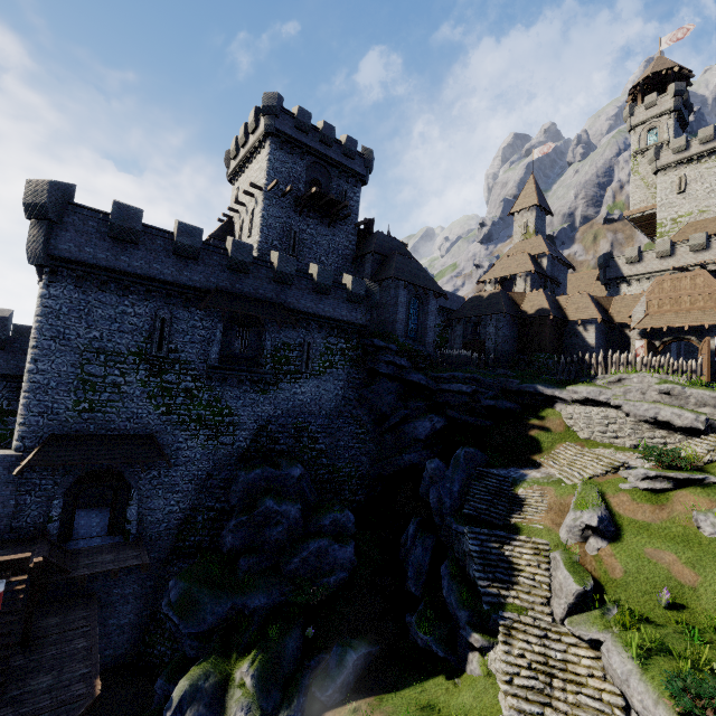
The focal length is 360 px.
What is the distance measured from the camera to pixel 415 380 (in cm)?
2912

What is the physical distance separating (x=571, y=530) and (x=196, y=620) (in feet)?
59.4

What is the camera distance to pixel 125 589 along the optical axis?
61.7 feet

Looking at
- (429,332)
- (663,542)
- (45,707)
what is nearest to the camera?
(45,707)

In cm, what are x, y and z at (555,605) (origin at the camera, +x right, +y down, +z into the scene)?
(841, 1055, 1524)

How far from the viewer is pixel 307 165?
1265 inches

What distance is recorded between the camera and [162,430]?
2005cm

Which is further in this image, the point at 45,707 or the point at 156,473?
the point at 156,473

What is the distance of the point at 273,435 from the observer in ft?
77.7

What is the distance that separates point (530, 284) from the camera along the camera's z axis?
3969cm

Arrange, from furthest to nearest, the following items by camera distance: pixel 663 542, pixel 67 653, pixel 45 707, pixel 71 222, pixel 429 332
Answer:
pixel 429 332 → pixel 71 222 → pixel 663 542 → pixel 67 653 → pixel 45 707

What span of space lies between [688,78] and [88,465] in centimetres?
8366

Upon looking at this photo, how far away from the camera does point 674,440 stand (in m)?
22.5

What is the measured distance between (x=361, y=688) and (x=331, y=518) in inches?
307

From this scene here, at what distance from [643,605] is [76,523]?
92.0 ft

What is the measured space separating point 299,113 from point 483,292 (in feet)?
81.2

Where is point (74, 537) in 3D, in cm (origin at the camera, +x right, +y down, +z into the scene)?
(-1483, 939, 1872)

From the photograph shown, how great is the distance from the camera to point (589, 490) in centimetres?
1908

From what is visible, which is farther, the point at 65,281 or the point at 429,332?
the point at 429,332

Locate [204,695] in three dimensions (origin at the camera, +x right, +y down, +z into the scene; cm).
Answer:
(-613, 1345, 1427)

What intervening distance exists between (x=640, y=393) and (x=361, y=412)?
19.2 meters

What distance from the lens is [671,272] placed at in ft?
136
